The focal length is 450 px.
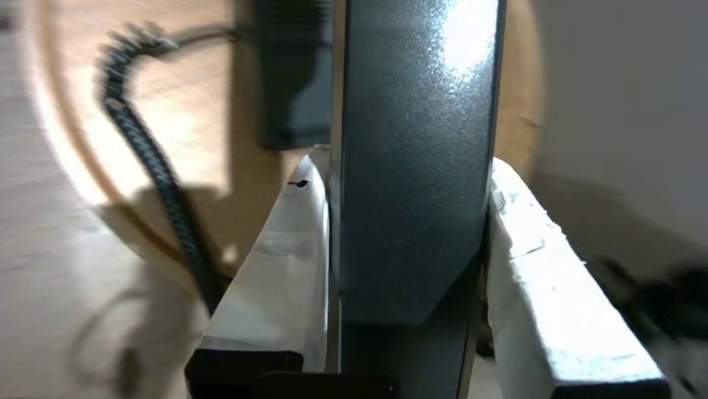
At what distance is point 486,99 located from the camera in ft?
0.376

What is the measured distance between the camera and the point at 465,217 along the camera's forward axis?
0.120 meters

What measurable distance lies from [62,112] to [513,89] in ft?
1.218

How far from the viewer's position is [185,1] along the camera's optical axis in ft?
0.986

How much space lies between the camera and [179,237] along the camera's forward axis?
11.51 inches

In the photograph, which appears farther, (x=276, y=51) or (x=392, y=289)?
(x=276, y=51)

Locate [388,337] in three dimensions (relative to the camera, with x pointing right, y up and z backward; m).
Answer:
(0.010, -0.039, -0.127)

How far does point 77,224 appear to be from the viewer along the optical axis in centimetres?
31.2

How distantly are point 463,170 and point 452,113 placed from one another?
15 mm

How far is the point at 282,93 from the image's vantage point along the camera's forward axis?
0.985ft

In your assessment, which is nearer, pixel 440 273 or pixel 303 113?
pixel 440 273

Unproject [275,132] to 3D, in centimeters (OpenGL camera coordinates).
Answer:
(-5.2, 4.6, -30.5)

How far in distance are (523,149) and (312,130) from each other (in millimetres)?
226

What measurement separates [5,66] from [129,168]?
9.9 cm

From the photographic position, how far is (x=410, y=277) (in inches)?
4.87

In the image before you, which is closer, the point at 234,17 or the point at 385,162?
the point at 385,162

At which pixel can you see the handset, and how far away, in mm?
[414, 138], 120 mm

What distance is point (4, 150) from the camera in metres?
0.282
